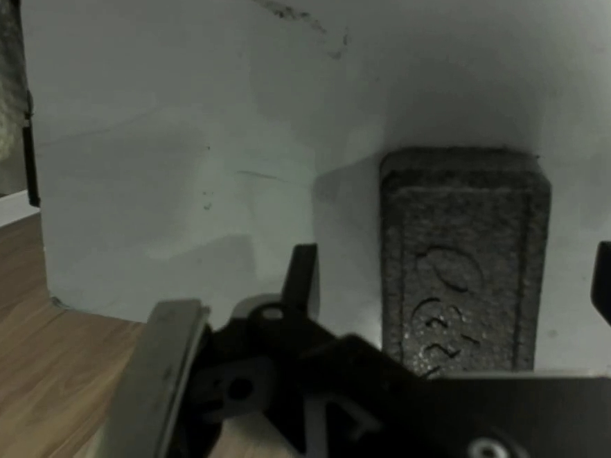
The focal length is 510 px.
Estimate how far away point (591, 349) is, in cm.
18.5
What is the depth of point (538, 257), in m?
0.15
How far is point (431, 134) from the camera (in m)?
0.17
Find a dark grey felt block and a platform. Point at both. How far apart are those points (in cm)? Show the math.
Dark grey felt block: pixel (469, 222), depth ≈ 14.7 cm
Platform: pixel (134, 202), depth ≈ 19.2 cm
Offset in the image plane ≈ 11.8 cm
Depth offset = 19.2 - 14.7 = 4.5 cm
Distance = √(offset in the image plane² + depth offset²) = √(11.8² + 4.5²) = 12.6 cm
